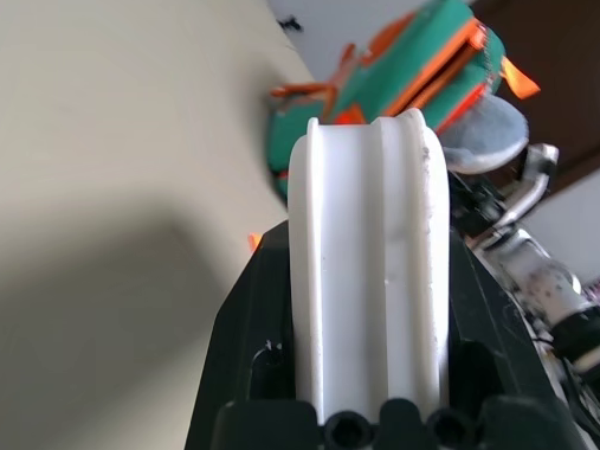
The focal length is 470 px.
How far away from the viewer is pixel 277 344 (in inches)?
3.16

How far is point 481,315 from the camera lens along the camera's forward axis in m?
0.083

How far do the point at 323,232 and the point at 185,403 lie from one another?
18.1 centimetres

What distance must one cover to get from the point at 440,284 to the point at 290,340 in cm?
2.8

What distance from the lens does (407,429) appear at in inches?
2.47

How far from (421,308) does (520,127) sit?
40.7cm

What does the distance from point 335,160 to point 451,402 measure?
0.158ft

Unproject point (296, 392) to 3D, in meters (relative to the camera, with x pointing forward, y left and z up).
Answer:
(0.083, 0.000, -0.030)

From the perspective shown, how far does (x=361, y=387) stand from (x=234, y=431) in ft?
0.084

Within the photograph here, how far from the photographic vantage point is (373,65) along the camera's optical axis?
1.427ft

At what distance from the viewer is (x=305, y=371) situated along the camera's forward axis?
8.2cm

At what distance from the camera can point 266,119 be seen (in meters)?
0.531

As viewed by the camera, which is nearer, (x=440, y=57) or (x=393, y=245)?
(x=393, y=245)

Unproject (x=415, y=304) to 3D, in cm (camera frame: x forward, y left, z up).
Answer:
(8.1, -2.0, -1.4)

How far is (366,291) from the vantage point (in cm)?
8.3

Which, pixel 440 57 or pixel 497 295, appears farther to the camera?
pixel 440 57

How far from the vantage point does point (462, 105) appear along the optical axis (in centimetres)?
41.9

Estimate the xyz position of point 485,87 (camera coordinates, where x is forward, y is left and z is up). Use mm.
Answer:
(426, -175, 129)

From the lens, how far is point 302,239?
0.084 metres

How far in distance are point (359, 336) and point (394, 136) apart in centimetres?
3.7
